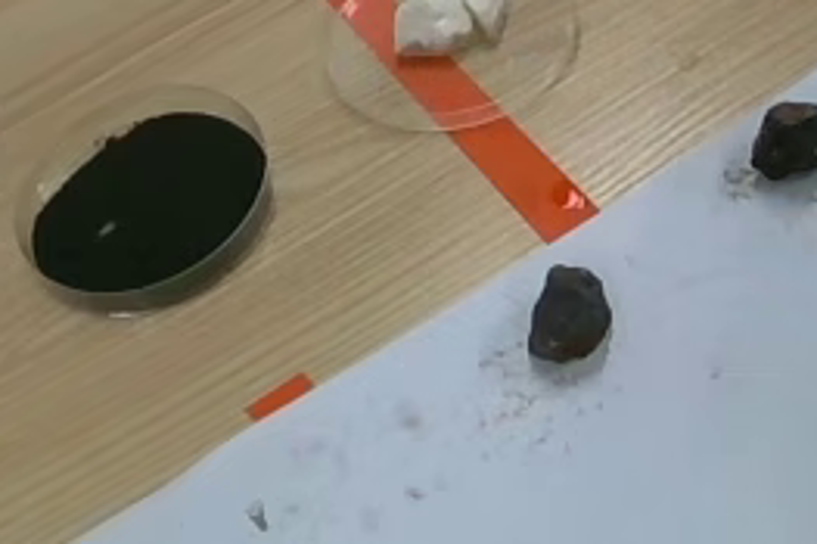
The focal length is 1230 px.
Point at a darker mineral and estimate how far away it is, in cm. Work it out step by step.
Location: (573, 318)
Edge pixels: (565, 361), (578, 268)
Span in the image = √((578 − 565)² + (361 − 268)²) = 94 px
Actual span ≈ 2.5 cm
Distance = focal length × actual span / span in the image = 1230 × 2.5 / 94 = 32.7 cm
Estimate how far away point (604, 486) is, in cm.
31.2
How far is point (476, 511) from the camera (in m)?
0.315
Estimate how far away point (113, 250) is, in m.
0.398
